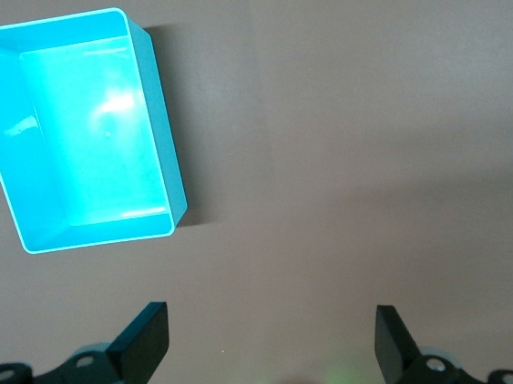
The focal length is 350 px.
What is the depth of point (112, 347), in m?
0.116
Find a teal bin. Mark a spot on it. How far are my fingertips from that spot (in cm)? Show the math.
Where the fingertips would meet: at (272, 325), depth ≈ 16.4 cm
Teal bin: at (89, 174), depth ≈ 61.5 cm
Ahead = object depth − fingertip depth = 61.5 − 16.4 = 45.1 cm
Right of the fingertips ≈ -34.9 cm
Down from the fingertips ≈ -9.4 cm
Total distance = √(ahead² + right² + down²) = √(45.1² + (-34.9)² + (-9.4)²) = 57.8 cm
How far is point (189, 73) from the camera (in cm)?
57.1
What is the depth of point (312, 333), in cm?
68.6
